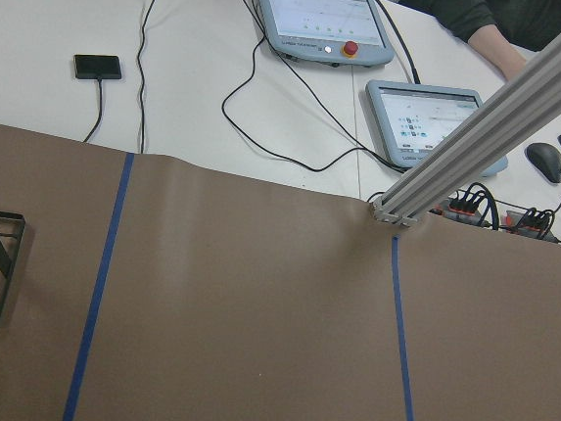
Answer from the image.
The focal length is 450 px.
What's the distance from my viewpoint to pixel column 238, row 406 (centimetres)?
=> 51.5 cm
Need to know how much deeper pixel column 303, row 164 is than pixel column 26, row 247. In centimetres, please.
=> 32.4 cm
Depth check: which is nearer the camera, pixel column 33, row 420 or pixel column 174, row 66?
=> pixel column 33, row 420
